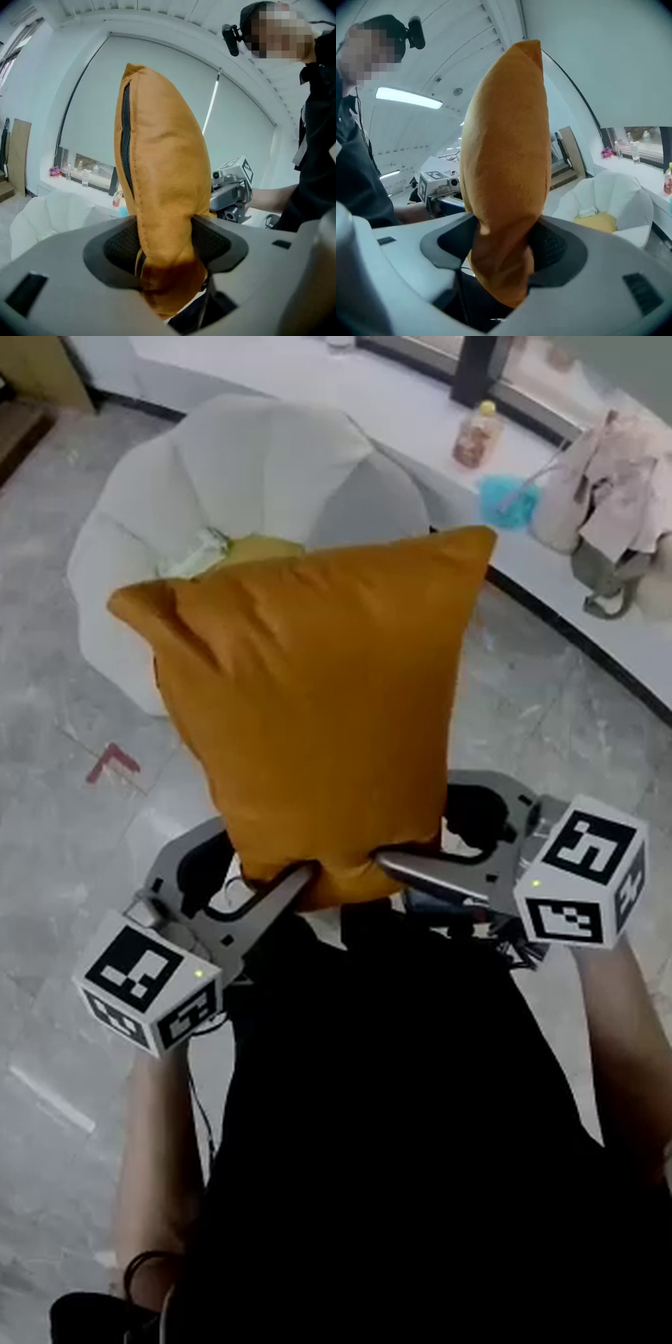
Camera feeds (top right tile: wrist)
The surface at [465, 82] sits 1.70 m from the camera.
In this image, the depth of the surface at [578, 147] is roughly 1.49 m.
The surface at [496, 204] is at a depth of 0.07 m.
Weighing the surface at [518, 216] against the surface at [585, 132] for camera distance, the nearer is the surface at [518, 216].
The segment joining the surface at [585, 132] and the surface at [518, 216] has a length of 1.60 m.
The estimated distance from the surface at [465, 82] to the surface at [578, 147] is 2.67 m.
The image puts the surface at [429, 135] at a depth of 2.79 m.
